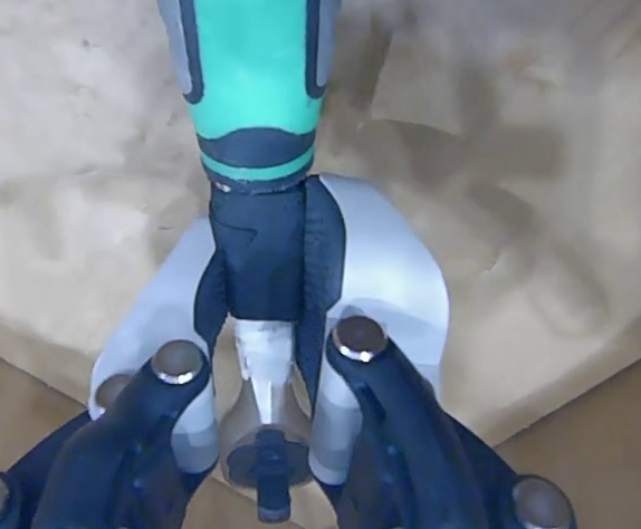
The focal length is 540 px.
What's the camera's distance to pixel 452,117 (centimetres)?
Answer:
12.9 cm
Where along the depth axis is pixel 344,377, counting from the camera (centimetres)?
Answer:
8.7 cm
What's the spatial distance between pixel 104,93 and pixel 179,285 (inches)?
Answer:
2.3 in
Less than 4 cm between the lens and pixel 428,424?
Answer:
no
